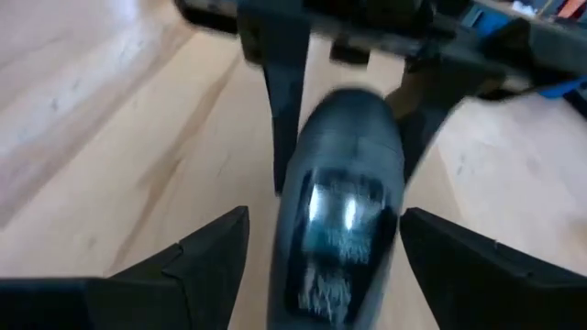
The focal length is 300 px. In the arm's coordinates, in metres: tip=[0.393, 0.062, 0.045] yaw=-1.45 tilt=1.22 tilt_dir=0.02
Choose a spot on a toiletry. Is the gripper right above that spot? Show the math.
Toiletry: at (344, 206)
Spot straight below the gripper: (323, 218)
Offset right in the picture ≈ 0.004 m
Offset up in the picture ≈ 0.000 m
Picture right, in the arm's axes = (cos(yaw), sin(yaw)) = (cos(-1.45), sin(-1.45)) = (0.121, -0.993)
Picture up, in the arm's axes = (-sin(yaw), cos(yaw)) = (0.993, 0.121)
Move = offset right · picture right + offset up · picture up = 0.004 · (0.121, -0.993) + 0.000 · (0.993, 0.121) = (0.000, -0.004) m
Goal = tip + move = (0.393, 0.062) + (0.000, -0.004) = (0.393, 0.058) m
Distance to move = √(0.000² + (-0.004)²) = 0.004 m
Lined up (within 0.02 m)? 0.004 < 0.02, so yes
